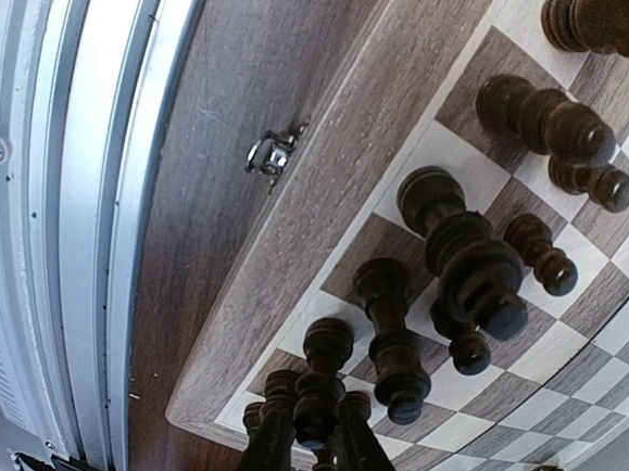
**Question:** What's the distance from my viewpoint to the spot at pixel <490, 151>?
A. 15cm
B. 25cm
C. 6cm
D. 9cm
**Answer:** D

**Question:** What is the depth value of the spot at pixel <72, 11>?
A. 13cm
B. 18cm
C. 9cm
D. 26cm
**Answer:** C

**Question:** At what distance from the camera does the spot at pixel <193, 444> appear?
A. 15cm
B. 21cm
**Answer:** B

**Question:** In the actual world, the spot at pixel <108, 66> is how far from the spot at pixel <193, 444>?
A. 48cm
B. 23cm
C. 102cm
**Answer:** B

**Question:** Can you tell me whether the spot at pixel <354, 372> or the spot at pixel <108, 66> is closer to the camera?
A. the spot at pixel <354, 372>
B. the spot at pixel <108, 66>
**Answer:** B

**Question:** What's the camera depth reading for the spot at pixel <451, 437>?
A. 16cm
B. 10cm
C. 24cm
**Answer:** A

